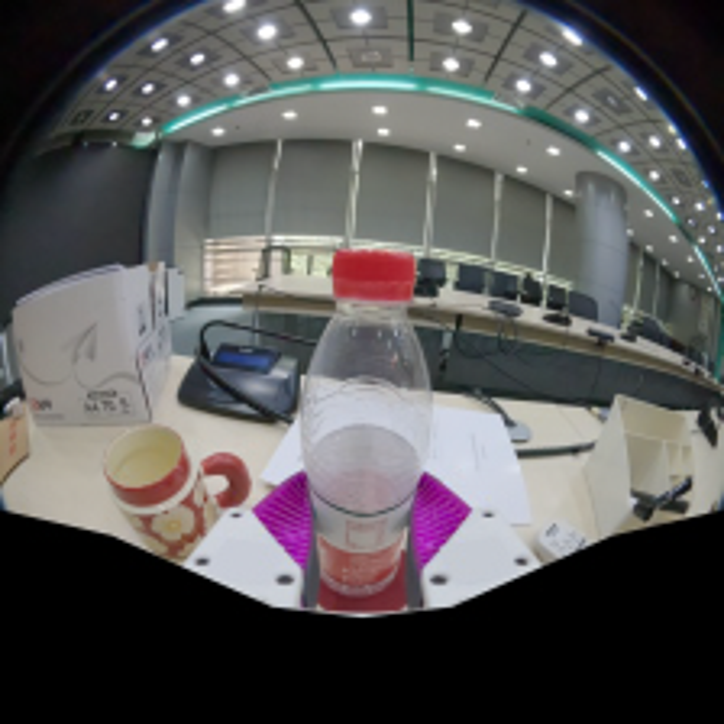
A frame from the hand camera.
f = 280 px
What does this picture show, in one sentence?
A wide fisheye view of a conference room, with a gripper around a transparent red-capped bottle at a cluttered table.
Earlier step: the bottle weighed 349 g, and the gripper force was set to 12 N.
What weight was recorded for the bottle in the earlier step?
349 g
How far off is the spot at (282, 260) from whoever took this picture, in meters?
4.49
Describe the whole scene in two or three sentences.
A clear plastic bottle with a red cap stands between the jaws of a gripper, above a pale table. Around it are a red and white flowered mug, a white box, a black desk device, some paper and a cream-coloured holder. Behind is a large meeting room with long desks, dark chairs, covered windows and many ceiling lights.
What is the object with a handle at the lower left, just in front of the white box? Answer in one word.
Mug
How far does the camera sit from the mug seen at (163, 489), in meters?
0.14
